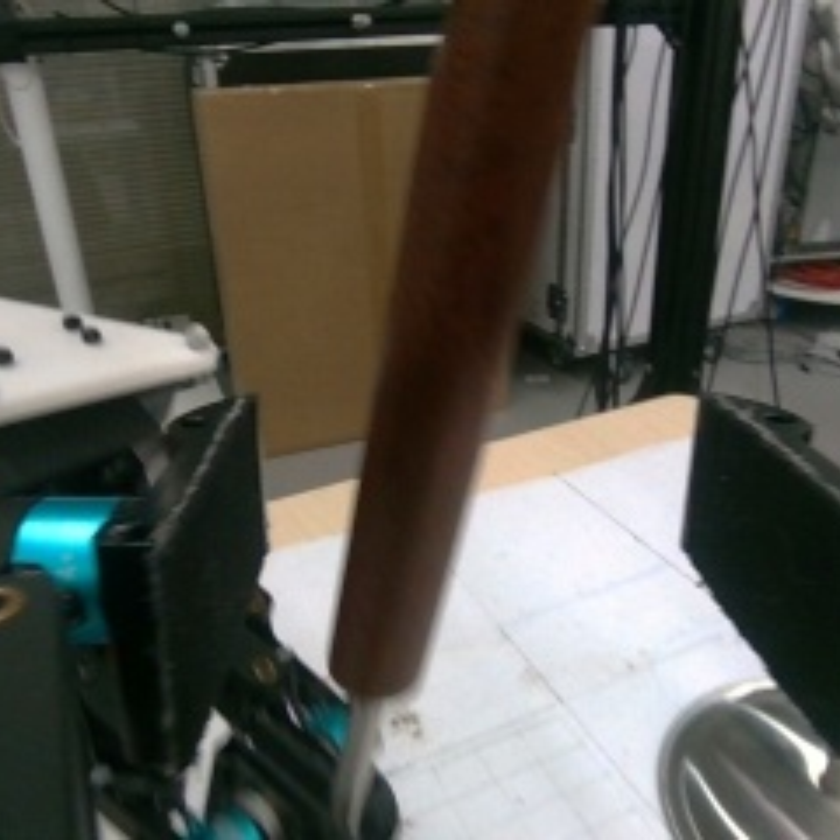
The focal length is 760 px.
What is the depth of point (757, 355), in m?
2.550
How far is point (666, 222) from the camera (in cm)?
141.5
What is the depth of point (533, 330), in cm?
255.0
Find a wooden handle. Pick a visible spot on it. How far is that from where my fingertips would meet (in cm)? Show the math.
Where the fingertips would meet: pixel (458, 463), depth ≈ 11.2 cm
Wooden handle: pixel (477, 285), depth ≈ 8.5 cm
Ahead = object depth − fingertip depth = 8.5 − 11.2 = -2.7 cm
Right of the fingertips ≈ 0.0 cm
Down from the fingertips ≈ -2.2 cm
Distance = √(ahead² + right² + down²) = √((-2.7)² + 0.0² + (-2.2)²) = 3.5 cm
